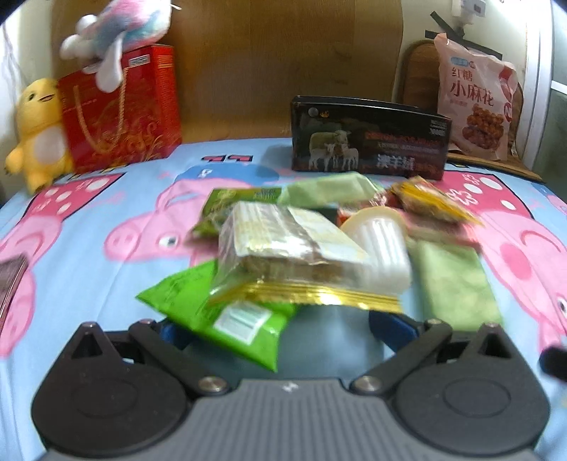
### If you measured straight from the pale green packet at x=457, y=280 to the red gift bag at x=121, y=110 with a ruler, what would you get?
Just about 0.462 m.

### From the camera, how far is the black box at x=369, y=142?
Maybe 0.278 m.

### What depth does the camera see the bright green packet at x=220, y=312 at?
0.110 m, roughly.

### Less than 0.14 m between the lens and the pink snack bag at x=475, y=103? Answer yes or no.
no

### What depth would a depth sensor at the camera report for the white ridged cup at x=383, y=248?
It's about 0.142 m away.

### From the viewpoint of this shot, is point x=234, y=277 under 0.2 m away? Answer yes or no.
yes

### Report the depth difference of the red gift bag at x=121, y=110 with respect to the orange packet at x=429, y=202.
The gap is 0.146 m.

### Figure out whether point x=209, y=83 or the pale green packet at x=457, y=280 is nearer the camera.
The pale green packet at x=457, y=280.

